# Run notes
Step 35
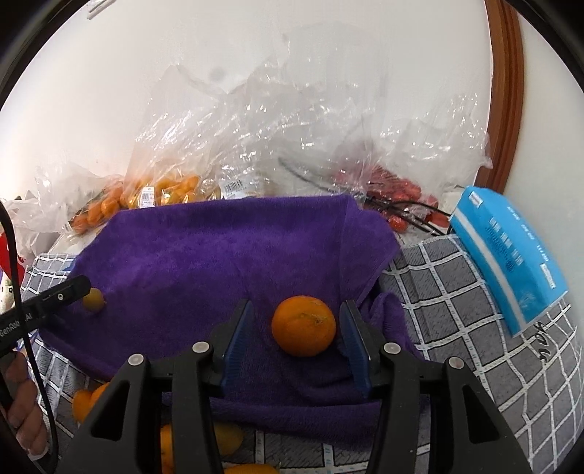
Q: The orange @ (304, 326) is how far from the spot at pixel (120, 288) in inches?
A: 8.1
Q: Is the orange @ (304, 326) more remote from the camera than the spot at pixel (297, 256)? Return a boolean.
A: False
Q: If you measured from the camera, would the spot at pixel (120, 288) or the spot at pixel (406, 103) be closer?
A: spot at pixel (120, 288)
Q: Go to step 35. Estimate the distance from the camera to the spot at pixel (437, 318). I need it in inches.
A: 6.2
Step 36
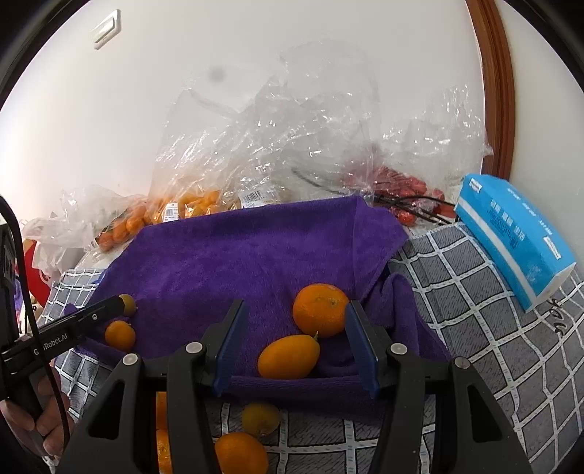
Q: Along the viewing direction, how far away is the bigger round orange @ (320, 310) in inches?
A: 5.8
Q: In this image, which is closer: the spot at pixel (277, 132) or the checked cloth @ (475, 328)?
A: checked cloth @ (475, 328)
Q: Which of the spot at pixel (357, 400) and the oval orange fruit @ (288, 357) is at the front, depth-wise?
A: spot at pixel (357, 400)
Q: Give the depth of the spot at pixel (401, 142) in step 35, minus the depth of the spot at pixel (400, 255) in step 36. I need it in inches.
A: 2.8
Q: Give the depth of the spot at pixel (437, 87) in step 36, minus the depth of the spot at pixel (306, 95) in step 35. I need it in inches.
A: 3.8
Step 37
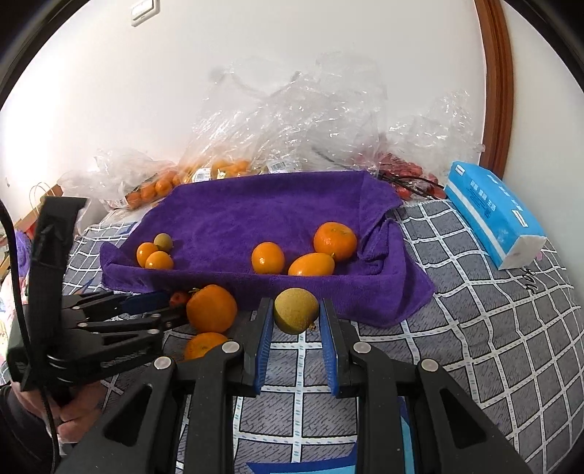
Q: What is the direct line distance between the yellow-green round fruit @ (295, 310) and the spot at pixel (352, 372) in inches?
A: 1.8
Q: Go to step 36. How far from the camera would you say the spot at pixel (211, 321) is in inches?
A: 7.4
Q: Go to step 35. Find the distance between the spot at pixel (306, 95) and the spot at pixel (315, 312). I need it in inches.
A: 7.3
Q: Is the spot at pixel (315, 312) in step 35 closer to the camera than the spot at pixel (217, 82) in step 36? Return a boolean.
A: True
